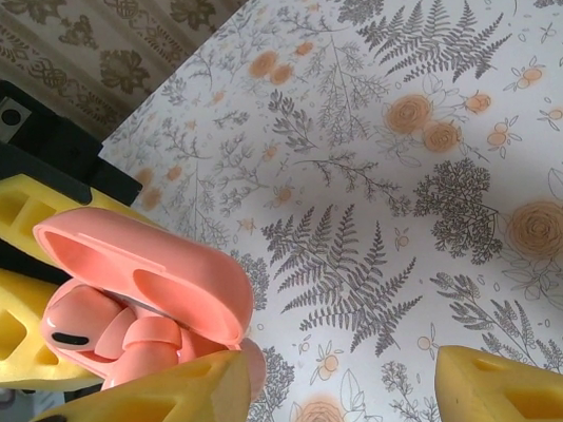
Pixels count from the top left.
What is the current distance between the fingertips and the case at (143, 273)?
The gap from the gripper tips to the case at (143, 273) is around 55 millimetres.
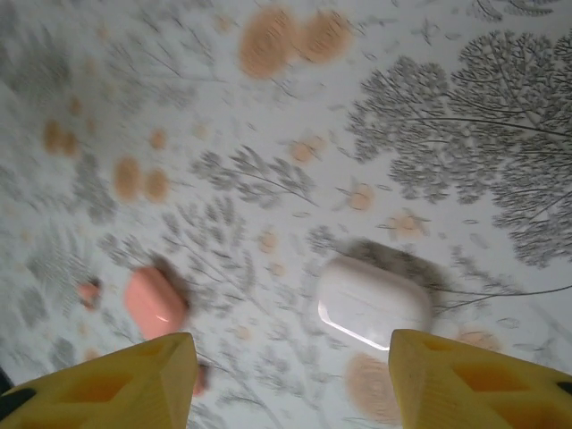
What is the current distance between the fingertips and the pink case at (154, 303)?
The gap from the gripper tips to the pink case at (154, 303) is around 197 millimetres.
